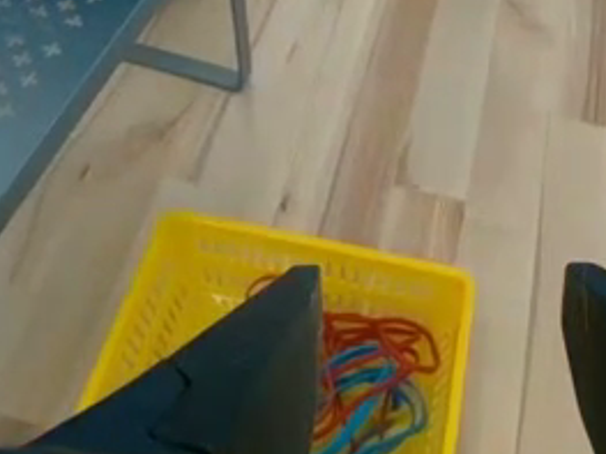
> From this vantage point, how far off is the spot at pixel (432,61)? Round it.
I'd say 50 cm.
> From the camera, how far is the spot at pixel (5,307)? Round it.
The spot at pixel (5,307) sits about 41 cm away.
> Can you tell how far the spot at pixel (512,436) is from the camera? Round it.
Somewhere near 37 cm.
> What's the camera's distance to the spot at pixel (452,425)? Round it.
It's roughly 31 cm from the lens.
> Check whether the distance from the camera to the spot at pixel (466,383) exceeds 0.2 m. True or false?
True.
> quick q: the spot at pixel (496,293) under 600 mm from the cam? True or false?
True.
